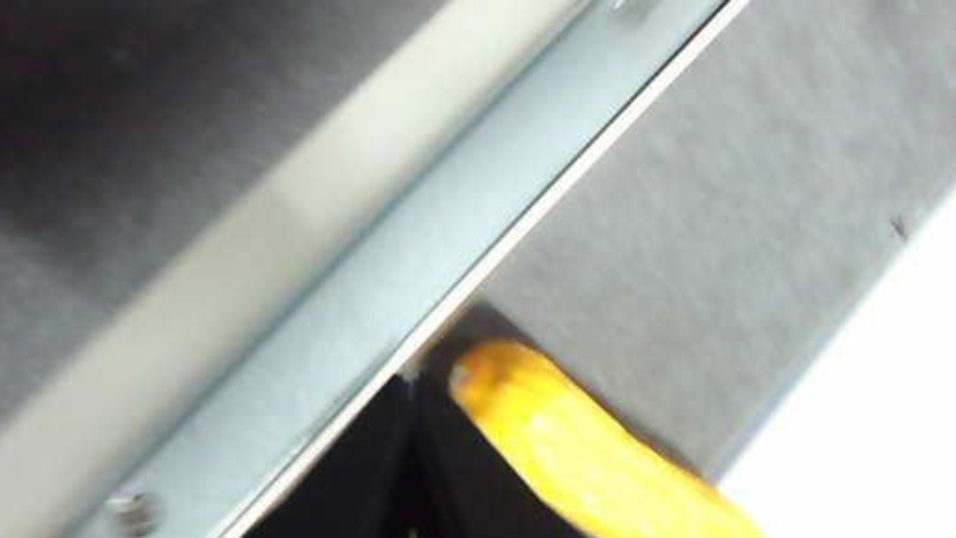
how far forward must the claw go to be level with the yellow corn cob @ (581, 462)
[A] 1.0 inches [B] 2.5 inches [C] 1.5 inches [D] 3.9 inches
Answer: [D]
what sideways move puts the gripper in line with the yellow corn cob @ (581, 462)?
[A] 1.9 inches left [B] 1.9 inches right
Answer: [B]
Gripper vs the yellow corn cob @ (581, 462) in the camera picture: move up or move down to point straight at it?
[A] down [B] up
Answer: [A]
